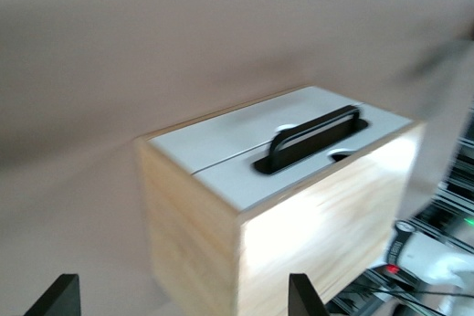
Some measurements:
The left/right displacement of the handle at column 280, row 156 relative to the tool tip is 92 millimeters right.
The up/down offset of the handle at column 280, row 156 from the tool axis, in the end effector's frame, is 31 millimeters up.
Ignoring sideways offset, the handle at column 280, row 156 is ahead of the fingertips along the tool axis by 236 millimeters.
